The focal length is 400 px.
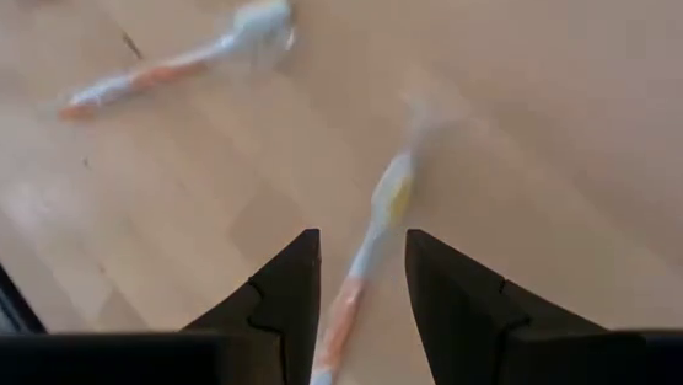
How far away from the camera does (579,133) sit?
0.522 ft

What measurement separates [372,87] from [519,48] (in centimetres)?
6.3

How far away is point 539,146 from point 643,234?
0.163ft

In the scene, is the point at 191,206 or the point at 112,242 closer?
the point at 191,206

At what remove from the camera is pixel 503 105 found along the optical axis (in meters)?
0.17

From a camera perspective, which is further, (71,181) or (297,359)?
(71,181)

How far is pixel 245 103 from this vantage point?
21.4cm

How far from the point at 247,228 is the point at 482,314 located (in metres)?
0.17

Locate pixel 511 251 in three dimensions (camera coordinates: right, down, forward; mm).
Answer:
(73, 25, 174)

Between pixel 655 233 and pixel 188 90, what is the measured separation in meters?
0.23

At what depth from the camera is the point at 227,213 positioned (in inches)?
8.95

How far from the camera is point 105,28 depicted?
9.68 inches

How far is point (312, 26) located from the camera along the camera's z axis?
0.637 feet

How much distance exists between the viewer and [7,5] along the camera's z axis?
279mm

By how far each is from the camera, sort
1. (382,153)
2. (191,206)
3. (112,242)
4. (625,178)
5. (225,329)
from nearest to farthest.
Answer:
1. (225,329)
2. (625,178)
3. (382,153)
4. (191,206)
5. (112,242)

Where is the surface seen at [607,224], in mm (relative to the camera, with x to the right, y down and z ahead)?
(105, 12, 160)

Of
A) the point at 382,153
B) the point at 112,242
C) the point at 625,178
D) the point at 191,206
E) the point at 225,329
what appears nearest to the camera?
the point at 225,329

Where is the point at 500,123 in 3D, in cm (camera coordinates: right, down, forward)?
(6.7, -2.9, 16.9)

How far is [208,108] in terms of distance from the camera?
8.79 inches

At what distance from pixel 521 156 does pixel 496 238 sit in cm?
3.6

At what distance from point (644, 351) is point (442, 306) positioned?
0.151 feet

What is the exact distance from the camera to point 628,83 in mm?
151

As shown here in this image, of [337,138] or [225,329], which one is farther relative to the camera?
[337,138]
